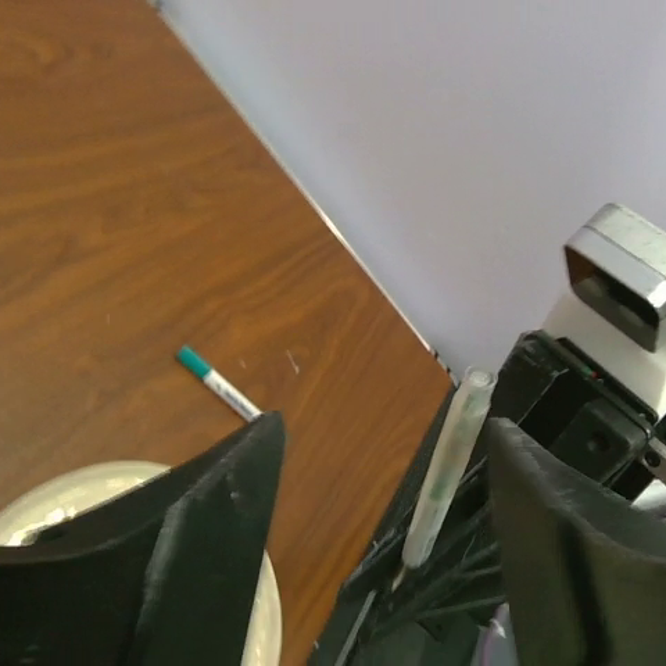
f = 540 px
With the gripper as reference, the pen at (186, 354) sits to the left.
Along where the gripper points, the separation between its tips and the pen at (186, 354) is 8in.
